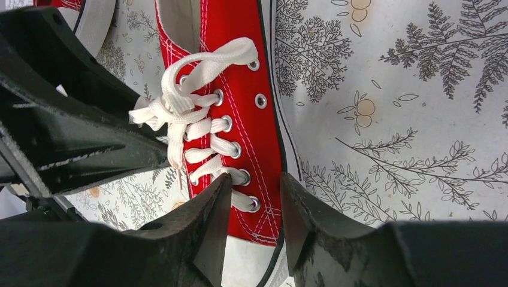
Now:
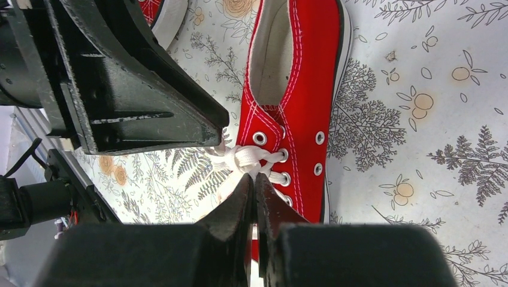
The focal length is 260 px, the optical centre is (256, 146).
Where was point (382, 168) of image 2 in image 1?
[336, 91]
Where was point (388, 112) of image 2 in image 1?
[327, 26]
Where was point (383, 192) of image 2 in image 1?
[344, 118]
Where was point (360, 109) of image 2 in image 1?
[299, 33]
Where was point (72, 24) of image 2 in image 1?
out of view
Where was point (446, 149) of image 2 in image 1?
[397, 45]
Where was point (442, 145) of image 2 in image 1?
[392, 42]
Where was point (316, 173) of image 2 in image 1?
[260, 105]
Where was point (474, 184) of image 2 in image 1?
[438, 75]
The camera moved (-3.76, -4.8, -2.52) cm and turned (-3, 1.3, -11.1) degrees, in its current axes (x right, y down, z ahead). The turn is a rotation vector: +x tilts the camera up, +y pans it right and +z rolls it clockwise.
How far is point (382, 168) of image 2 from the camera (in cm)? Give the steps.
Same point in image 1: (336, 91)
Lens distortion: small
With the camera's turn undone = (336, 91) rotated by (3, -1.3, 11.1) degrees = (341, 93)
Disparity in y = 93 - 168 = -75 px
Pixels from centre = 93 - 146 = -53 px
Depth = (focal length × move down - pixels from centre × move ahead) / disparity = (260 × (-4.8) - (-53) × (-2.52)) / (-75) = (-1248 - 133.56) / (-75) = -1381.56 / (-75) = 18.4 cm
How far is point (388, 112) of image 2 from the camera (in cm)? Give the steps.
Same point in image 1: (327, 26)
Lens distortion: small
With the camera's turn undone = (327, 26) rotated by (3, -1.3, 11.1) degrees = (346, 26)
Disparity in y = 26 - 112 = -86 px
Pixels from centre = 26 - 146 = -120 px
Depth = (focal length × move down - pixels from centre × move ahead) / disparity = (260 × (-4.8) - (-120) × (-2.52)) / (-86) = (-1248 - 302.4) / (-86) = -1550.4 / (-86) = 18.0 cm
